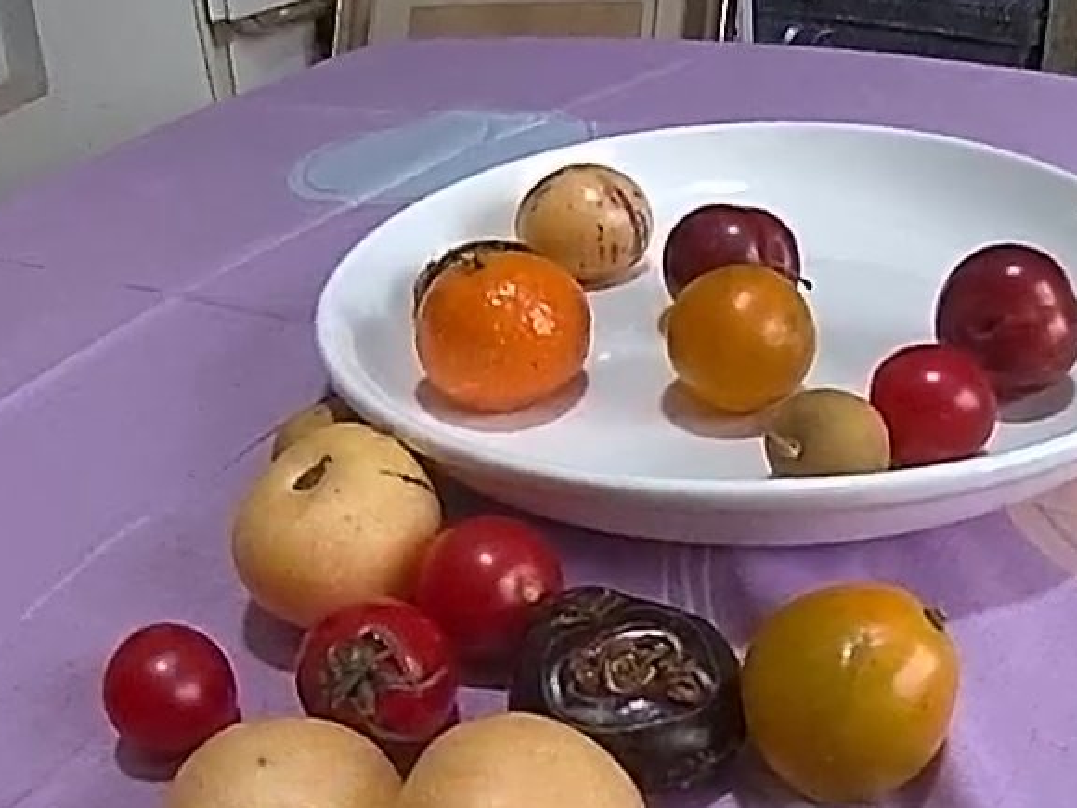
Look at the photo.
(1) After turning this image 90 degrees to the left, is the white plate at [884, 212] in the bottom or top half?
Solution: Top.
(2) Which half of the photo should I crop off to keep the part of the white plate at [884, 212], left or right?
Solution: Left.
